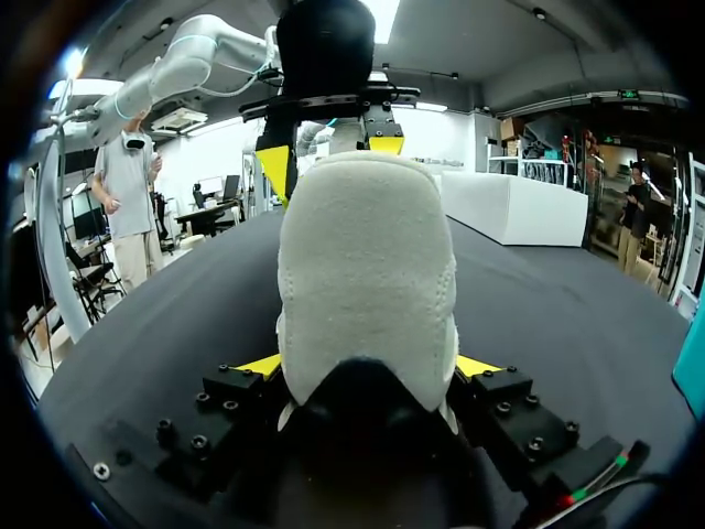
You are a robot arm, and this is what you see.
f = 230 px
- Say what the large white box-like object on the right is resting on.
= the dark grey table surface
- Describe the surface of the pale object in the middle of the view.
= It has a plain, soft, fabric-like surface with stitch-like lines of small dots near its sides.
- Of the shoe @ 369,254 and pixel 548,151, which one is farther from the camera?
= pixel 548,151
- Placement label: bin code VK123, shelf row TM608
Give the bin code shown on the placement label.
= VK123
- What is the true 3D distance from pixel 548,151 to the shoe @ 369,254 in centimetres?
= 380.6
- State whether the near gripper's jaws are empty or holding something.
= holding something
